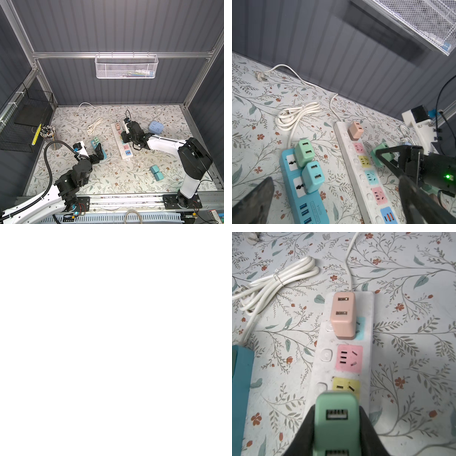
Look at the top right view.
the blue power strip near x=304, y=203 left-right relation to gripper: left
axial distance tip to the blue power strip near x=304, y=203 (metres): 0.074
